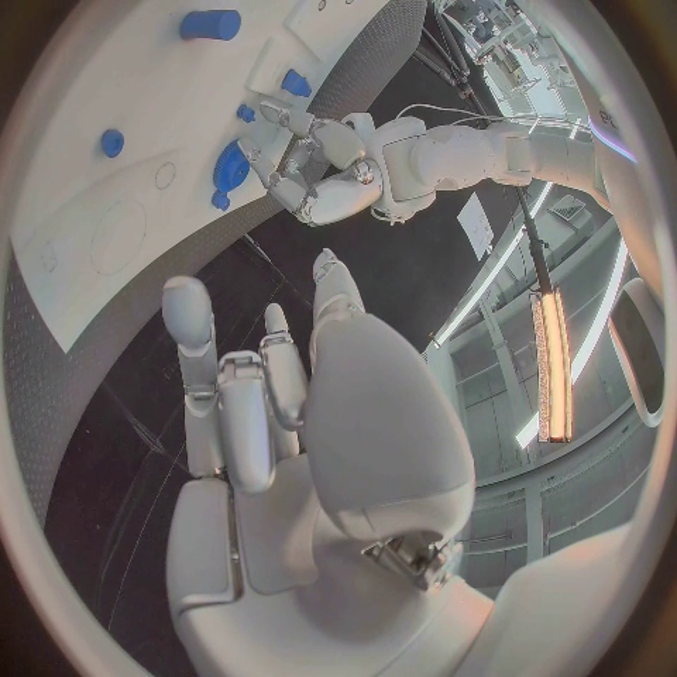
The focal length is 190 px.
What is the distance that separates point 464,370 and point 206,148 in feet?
11.226

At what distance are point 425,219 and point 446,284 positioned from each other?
33.8cm

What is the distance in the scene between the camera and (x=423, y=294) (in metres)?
1.032

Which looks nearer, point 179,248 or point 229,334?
point 179,248

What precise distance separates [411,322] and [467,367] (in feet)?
7.594

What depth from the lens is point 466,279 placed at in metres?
1.016

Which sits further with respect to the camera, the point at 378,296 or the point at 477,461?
the point at 477,461

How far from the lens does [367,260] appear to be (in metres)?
0.955

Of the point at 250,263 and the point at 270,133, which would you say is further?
the point at 250,263

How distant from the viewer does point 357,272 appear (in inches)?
38.24

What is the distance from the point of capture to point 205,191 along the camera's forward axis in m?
0.181

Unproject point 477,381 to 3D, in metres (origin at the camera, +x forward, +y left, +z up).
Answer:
(2.343, -2.169, -0.518)

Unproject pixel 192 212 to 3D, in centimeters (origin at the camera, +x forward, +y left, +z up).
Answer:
(18.4, 17.7, 12.8)

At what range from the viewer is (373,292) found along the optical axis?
101.5 centimetres

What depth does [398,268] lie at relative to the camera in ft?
3.211

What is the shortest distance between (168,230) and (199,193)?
2.04 inches

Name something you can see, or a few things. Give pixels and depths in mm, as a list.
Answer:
- blue toothed wheel (232, 168): 179 mm

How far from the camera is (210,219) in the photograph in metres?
0.232
